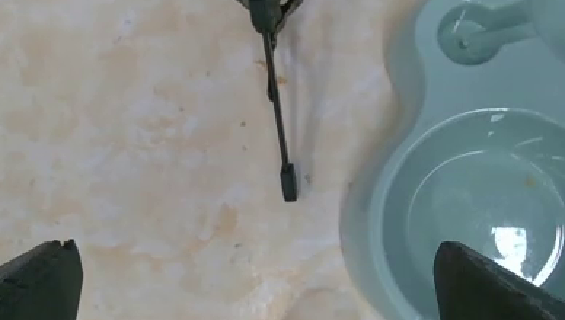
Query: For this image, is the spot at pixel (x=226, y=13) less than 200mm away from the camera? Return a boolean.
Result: False
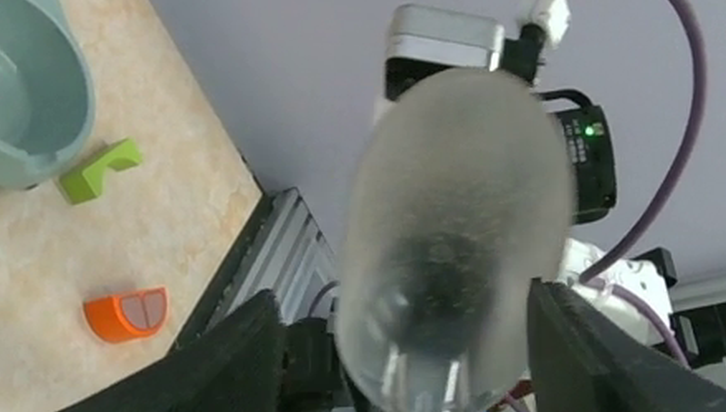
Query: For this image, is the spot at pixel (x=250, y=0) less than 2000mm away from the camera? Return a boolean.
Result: True
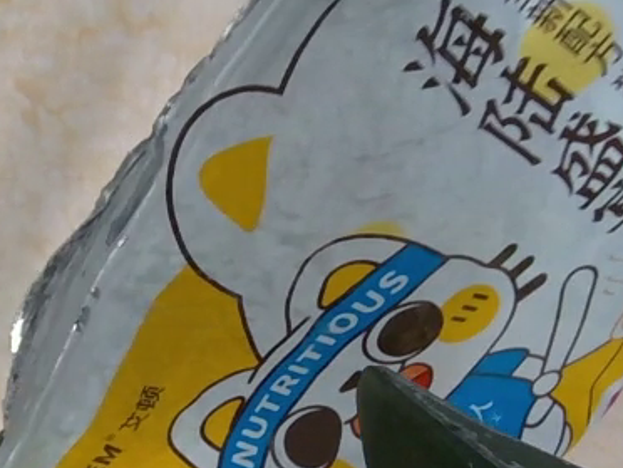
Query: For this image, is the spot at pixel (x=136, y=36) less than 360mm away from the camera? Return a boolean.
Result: False
